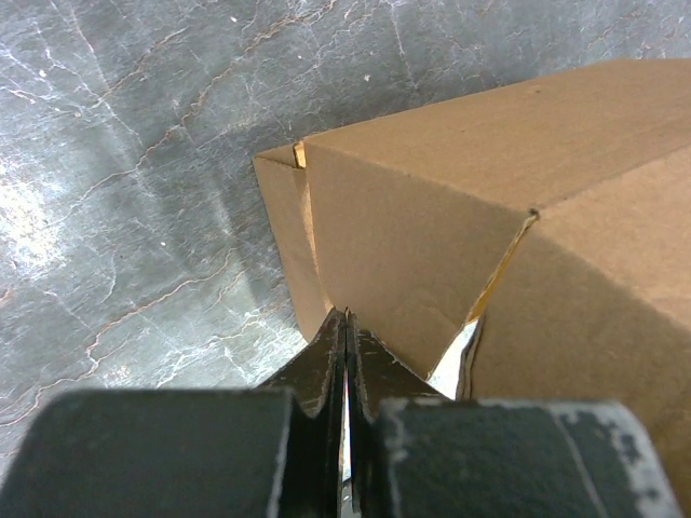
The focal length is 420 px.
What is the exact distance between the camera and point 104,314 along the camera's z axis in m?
0.168

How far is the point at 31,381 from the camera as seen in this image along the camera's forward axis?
161mm

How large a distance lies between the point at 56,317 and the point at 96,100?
3.24 inches

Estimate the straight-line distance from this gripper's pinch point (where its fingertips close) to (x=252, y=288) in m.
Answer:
0.064

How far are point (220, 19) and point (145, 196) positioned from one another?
0.074 metres

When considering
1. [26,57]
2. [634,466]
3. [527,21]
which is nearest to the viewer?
[634,466]

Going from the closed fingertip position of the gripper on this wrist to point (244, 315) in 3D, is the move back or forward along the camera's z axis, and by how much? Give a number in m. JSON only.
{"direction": "forward", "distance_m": 0.048}

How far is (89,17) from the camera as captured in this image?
0.461ft

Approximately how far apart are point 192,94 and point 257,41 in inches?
1.34

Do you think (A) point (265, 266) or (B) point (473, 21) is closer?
(A) point (265, 266)

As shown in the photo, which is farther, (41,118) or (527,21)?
(527,21)

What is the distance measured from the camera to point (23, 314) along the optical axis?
0.154 metres

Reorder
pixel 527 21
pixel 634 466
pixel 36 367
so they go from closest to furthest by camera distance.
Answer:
pixel 634 466 → pixel 36 367 → pixel 527 21

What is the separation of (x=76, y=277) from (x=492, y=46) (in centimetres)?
22.8

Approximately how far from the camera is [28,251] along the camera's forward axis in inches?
5.90

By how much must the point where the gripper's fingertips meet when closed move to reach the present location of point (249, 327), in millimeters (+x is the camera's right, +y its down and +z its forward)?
(-46, 13, 51)

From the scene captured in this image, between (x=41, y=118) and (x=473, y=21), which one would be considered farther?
(x=473, y=21)

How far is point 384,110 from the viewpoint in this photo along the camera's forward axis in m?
0.205

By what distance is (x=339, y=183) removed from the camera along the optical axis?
0.406 feet

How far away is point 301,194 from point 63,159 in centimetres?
8.5

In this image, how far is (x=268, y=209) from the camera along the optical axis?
186 millimetres

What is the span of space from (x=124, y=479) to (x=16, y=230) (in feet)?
0.514

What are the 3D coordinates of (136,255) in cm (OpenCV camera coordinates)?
(-8.6, -0.2, 16.8)

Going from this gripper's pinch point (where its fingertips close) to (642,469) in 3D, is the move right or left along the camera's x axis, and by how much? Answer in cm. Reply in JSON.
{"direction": "right", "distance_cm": 2.3}

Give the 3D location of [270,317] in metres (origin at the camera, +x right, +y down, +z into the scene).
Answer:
(-0.039, 0.028, 0.204)

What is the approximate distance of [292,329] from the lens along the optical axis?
0.696 feet

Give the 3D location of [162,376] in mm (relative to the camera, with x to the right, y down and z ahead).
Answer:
(-84, 51, 186)
